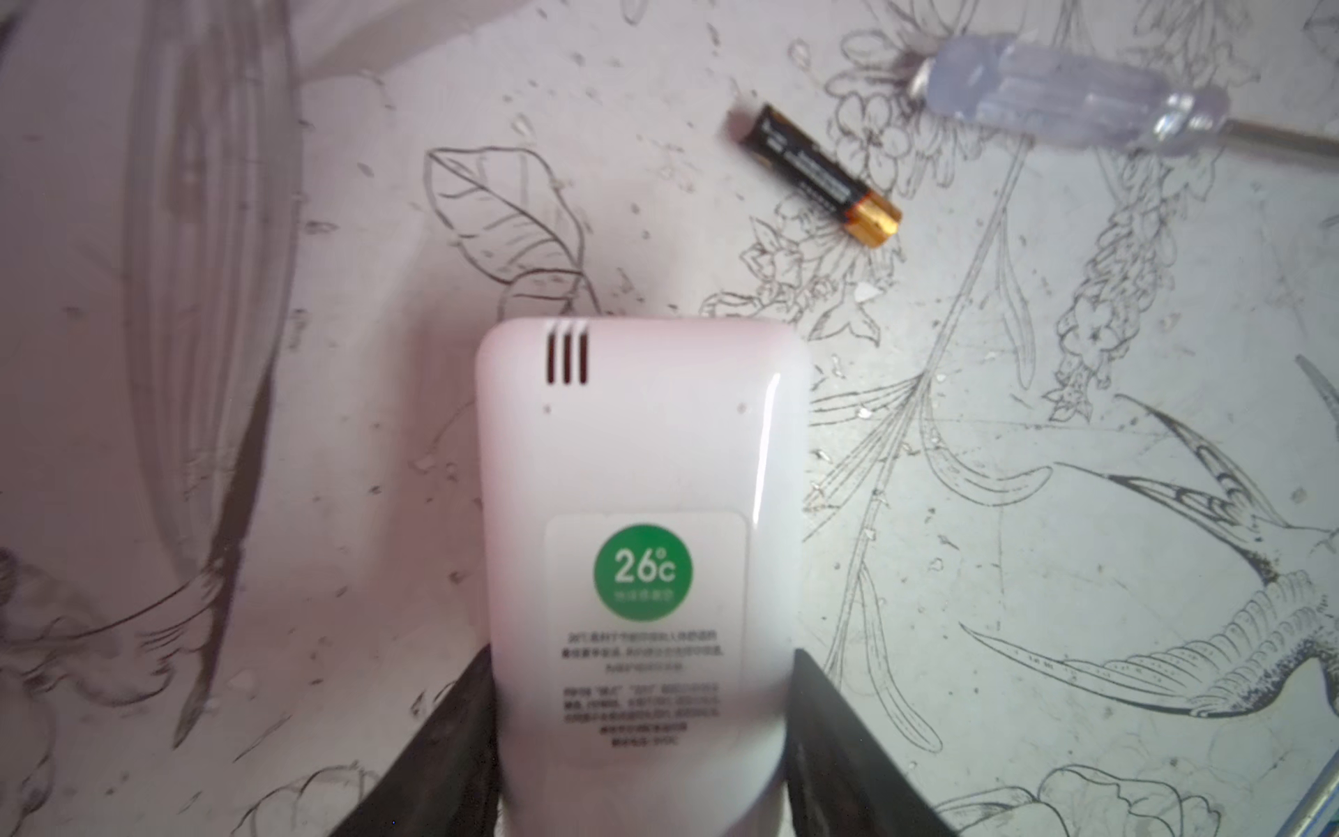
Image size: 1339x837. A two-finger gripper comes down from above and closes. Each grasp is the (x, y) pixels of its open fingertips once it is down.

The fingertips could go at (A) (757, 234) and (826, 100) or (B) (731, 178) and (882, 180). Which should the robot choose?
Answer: A

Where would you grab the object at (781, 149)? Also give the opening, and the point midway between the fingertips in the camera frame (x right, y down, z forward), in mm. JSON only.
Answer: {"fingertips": [[781, 244], [849, 127]], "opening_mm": 32, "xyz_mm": [44, -53, 120]}

